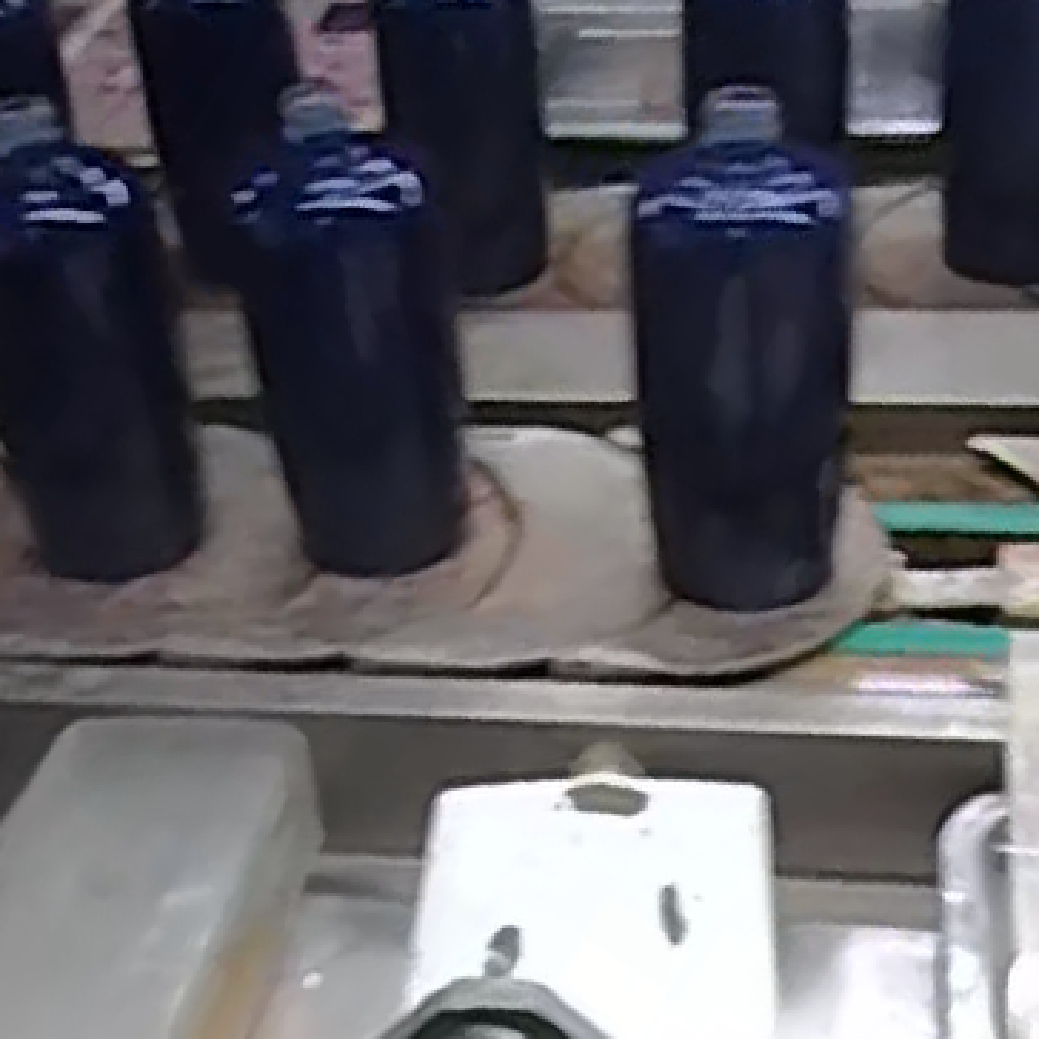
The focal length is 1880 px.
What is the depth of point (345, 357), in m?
0.720
